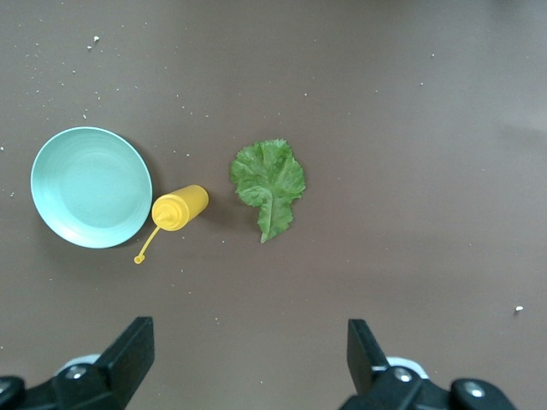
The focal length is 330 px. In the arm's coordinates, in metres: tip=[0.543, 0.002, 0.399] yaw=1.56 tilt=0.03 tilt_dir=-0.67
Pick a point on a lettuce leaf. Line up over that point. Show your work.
Lettuce leaf: pixel (267, 175)
Spot straight below the gripper: (271, 209)
Error right in the image ≈ -0.007 m
Error up in the image ≈ 0.057 m
Image right, in the arm's axes = (cos(yaw), sin(yaw)) = (cos(1.56), sin(1.56)) = (0.011, 1.000)
Image up, in the arm's axes = (-sin(yaw), cos(yaw)) = (-1.000, 0.011)
Move = error right · image right + error up · image up = -0.007 · (0.011, 1.000) + 0.057 · (-1.000, 0.011) = (-0.057, -0.006) m
Target = tip + move = (0.543, 0.002) + (-0.057, -0.006) = (0.486, -0.004) m
Length of the move = √((-0.057)² + (-0.006)²) = 0.057 m
Lined up to begin with (within 0.02 m)? 0.057 ≥ 0.02, so no
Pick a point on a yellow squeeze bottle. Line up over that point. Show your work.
Yellow squeeze bottle: pixel (175, 208)
Spot straight below the gripper: (271, 209)
Error right in the image ≈ -0.115 m
Error up in the image ≈ 0.024 m
Image right, in the arm's axes = (cos(yaw), sin(yaw)) = (cos(1.56), sin(1.56)) = (0.011, 1.000)
Image up, in the arm's axes = (-sin(yaw), cos(yaw)) = (-1.000, 0.011)
Move = error right · image right + error up · image up = -0.115 · (0.011, 1.000) + 0.024 · (-1.000, 0.011) = (-0.025, -0.115) m
Target = tip + move = (0.543, 0.002) + (-0.025, -0.115) = (0.518, -0.113) m
Length of the move = √((-0.025)² + (-0.115)²) = 0.118 m
Lined up to begin with (within 0.02 m)? 0.118 ≥ 0.02, so no
